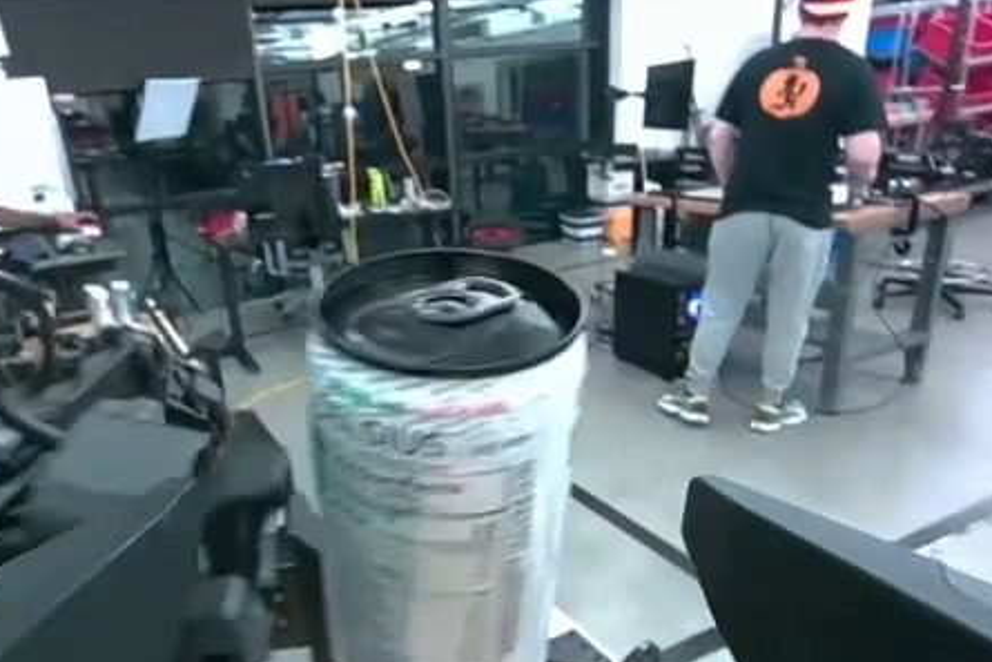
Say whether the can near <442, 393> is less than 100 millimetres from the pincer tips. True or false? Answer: True
